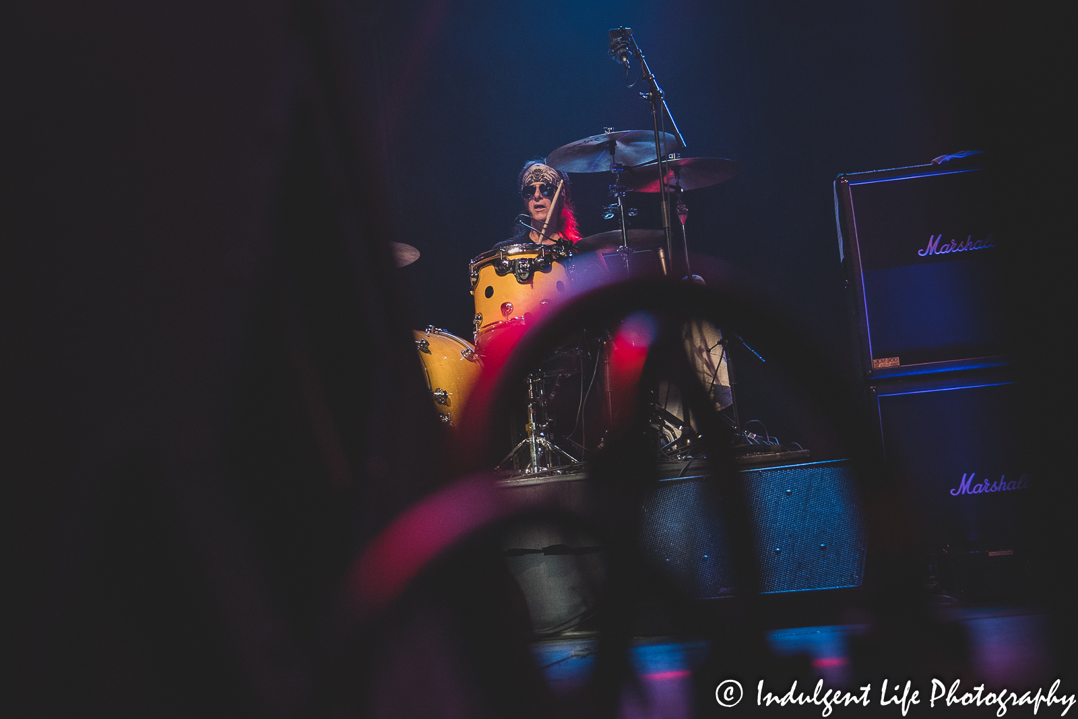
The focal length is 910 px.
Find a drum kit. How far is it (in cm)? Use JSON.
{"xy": [549, 287], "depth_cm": 357.6}
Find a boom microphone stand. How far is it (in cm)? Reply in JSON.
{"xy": [655, 98], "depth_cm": 309.5}
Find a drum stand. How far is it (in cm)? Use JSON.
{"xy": [537, 433], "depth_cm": 285.8}
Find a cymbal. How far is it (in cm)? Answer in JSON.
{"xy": [603, 147], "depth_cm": 352.9}
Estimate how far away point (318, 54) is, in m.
1.124
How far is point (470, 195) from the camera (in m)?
4.157
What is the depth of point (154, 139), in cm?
101.5
